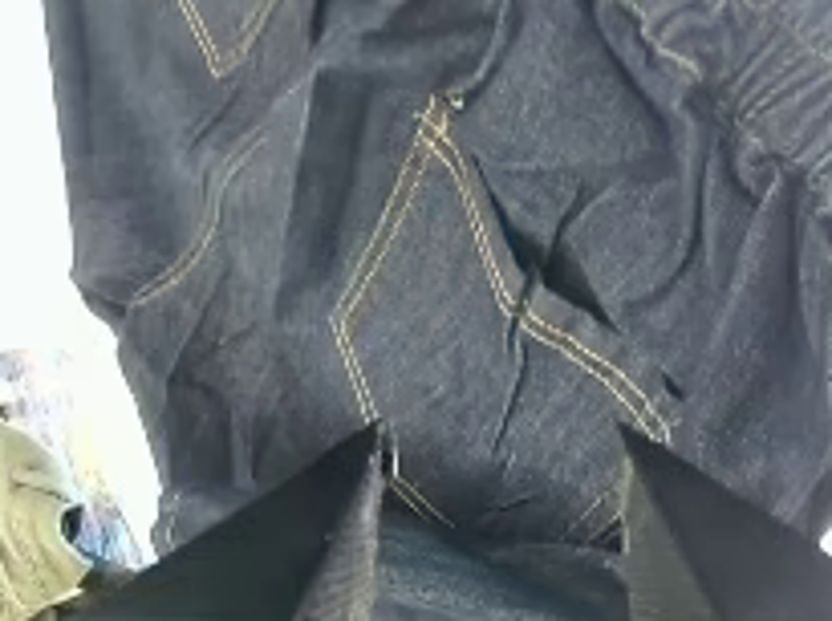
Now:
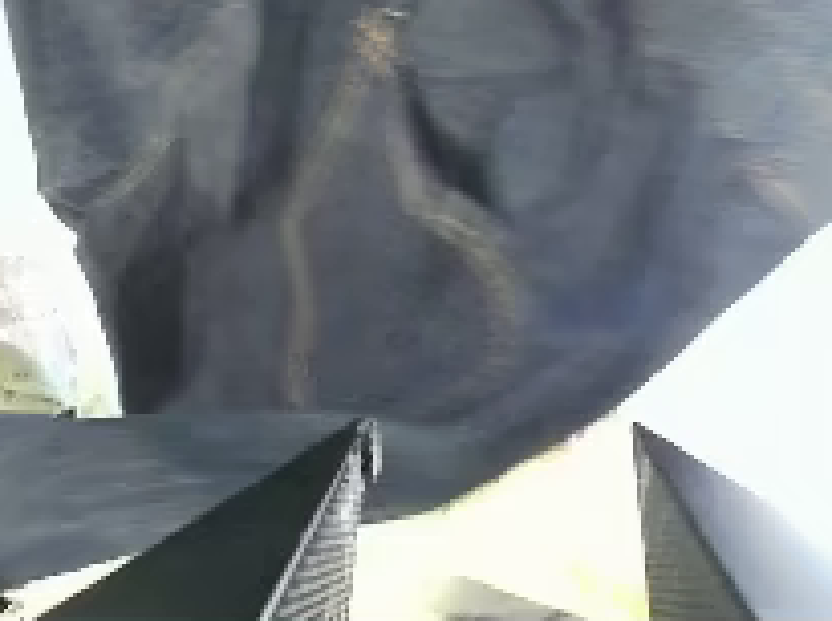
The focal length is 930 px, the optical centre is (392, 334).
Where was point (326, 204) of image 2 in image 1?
[383, 305]
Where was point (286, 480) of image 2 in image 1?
on the gripper
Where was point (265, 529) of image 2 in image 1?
on the gripper
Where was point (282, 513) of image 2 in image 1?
on the gripper
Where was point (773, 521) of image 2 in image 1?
on the gripper
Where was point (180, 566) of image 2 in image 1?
on the gripper
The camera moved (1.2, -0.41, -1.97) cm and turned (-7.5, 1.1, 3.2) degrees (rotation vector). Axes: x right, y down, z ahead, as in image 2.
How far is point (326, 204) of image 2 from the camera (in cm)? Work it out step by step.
In image 1: (383, 305)
Lens distortion: small
Corrected for the turn = (383, 305) rotated by (7.5, -1.1, -3.2) degrees = (360, 183)
Parallax in x = 360 - 326 = 34 px
Pixels from centre = 360 - 392 = -32 px
Depth = (focal length × move right - pixels from centre × move ahead) / parallax = (930 × 1.2 - (-32) × (-1.97)) / 34 = (1116 - 63.04) / 34 = 1052.96 / 34 = 31.0 cm
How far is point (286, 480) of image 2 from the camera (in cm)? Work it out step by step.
In image 1: it moves with the camera, so can't triangulate
Estimated depth ≈ 13.7 cm
